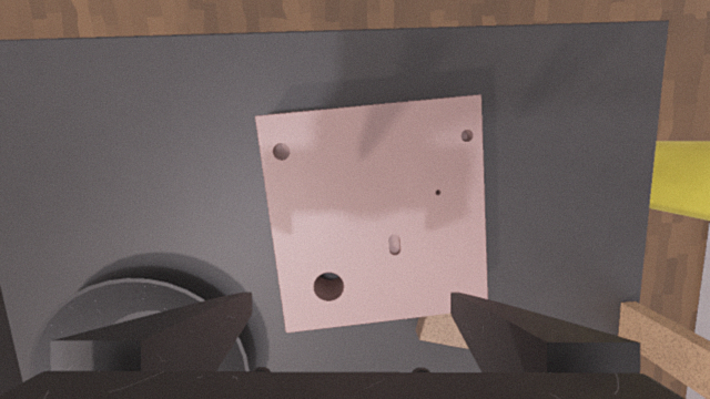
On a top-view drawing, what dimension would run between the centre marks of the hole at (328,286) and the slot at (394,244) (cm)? 6.2
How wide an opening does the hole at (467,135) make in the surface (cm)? 0.9
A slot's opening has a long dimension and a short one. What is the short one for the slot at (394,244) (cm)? 0.9
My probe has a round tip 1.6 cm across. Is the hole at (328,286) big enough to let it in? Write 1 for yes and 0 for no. 1
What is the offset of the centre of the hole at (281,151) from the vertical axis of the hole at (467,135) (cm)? 13.8
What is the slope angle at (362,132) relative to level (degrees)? 0
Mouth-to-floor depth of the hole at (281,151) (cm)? 1.0
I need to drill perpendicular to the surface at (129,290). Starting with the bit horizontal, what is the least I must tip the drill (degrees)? 57
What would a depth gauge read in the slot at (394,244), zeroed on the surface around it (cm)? 0.6
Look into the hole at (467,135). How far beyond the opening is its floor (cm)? 1.2
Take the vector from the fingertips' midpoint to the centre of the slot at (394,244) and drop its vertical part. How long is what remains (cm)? 3.9
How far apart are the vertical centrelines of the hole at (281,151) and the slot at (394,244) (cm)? 11.2
